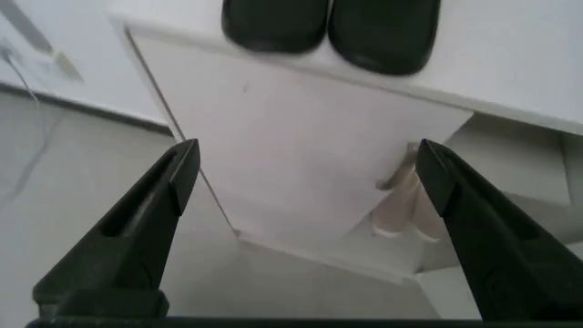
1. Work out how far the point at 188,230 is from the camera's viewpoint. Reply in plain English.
From where the picture was taken, the point at 188,230 is about 98.6 cm away.
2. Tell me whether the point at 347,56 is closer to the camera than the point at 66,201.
Yes
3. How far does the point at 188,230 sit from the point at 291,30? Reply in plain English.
The vector from the point at 291,30 to the point at 188,230 has a length of 89.0 cm.
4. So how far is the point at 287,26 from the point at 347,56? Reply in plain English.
A straight line from the point at 287,26 to the point at 347,56 would be 5.2 cm long.
